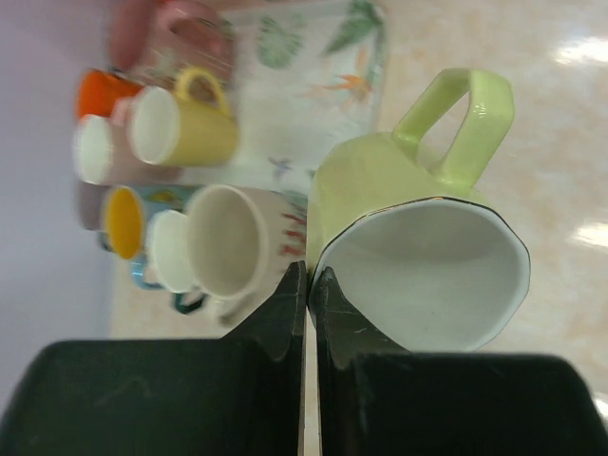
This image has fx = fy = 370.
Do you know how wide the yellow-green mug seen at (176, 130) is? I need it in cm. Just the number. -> 11.0
